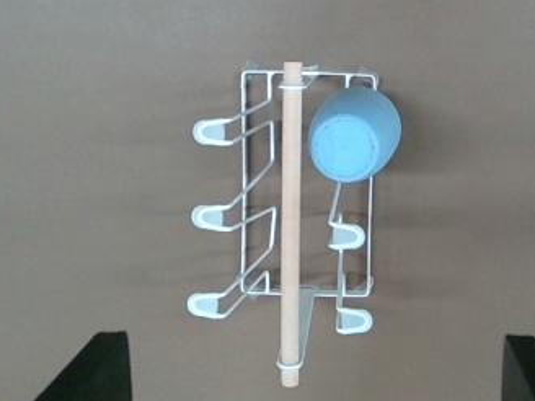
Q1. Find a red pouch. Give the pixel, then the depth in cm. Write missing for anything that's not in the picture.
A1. missing

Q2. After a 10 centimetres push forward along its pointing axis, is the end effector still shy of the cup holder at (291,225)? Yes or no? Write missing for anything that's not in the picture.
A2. yes

